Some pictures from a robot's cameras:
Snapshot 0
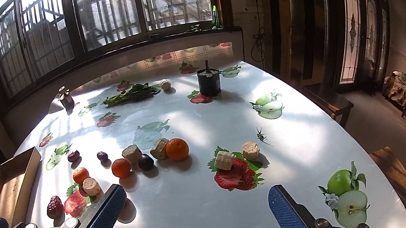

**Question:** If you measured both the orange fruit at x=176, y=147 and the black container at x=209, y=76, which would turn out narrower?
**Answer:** orange fruit

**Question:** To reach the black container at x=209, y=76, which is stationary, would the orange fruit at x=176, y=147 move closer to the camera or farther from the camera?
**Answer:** farther

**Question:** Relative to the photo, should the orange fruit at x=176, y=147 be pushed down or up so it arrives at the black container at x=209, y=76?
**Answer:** up

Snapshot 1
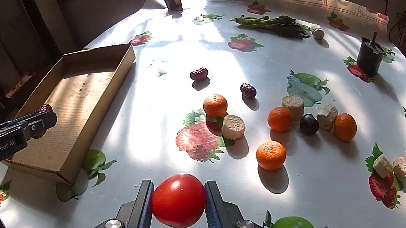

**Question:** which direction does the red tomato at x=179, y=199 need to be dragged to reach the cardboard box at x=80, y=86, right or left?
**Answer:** left

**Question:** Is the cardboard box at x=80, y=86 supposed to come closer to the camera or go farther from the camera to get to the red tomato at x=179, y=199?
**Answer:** closer

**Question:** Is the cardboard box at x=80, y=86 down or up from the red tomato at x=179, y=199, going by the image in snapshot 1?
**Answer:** up

